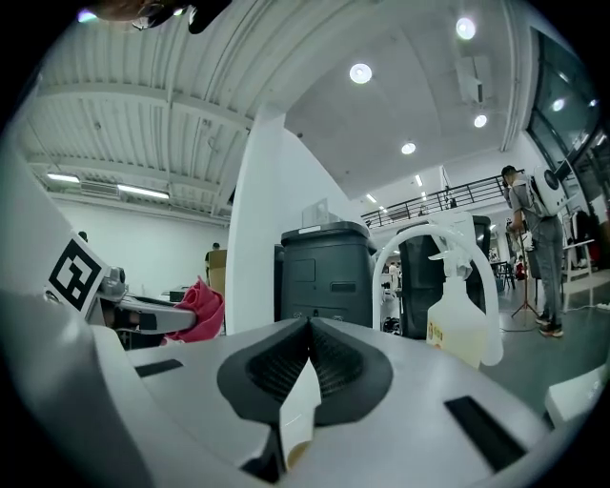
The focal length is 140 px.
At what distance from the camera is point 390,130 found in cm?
364.2

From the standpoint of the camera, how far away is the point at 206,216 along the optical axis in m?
3.503

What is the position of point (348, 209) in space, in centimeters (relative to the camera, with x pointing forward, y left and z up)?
(354.5, -101.8, 96.0)

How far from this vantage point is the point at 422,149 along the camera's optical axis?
3.903 m

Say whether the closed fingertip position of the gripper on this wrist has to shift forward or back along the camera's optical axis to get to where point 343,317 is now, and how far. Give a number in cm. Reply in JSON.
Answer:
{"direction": "forward", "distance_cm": 53.8}

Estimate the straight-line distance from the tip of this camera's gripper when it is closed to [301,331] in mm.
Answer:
15

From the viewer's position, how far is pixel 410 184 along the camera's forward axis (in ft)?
16.090

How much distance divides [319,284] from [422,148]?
6.475 m

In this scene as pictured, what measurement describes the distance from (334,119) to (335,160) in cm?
167.8

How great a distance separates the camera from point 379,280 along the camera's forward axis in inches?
10.49

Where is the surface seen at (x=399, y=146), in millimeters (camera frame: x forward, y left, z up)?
(4109, -3326, 3665)

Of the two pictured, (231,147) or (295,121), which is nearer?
(231,147)

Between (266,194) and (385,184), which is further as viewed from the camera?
(385,184)

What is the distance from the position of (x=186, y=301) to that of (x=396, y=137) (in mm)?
6236

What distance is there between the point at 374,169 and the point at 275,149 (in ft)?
18.846

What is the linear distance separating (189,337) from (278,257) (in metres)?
0.941

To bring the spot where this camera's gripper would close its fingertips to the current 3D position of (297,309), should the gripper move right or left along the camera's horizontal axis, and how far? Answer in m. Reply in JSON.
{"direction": "left", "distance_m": 0.052}

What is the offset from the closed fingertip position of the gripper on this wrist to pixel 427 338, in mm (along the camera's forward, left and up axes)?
(75, -213, -106)

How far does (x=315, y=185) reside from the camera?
283.0 centimetres

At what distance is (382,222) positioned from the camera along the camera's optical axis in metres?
5.558

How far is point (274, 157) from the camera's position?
0.988 m

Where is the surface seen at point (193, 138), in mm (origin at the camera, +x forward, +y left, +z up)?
(1493, 1708, 1604)

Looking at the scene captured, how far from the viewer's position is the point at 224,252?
5.295 feet

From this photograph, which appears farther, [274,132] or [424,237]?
[274,132]

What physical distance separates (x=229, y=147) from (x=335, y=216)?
81.74 inches

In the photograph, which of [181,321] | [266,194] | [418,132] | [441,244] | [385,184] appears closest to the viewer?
[181,321]

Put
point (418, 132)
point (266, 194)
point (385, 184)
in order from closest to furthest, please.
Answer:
point (266, 194)
point (418, 132)
point (385, 184)
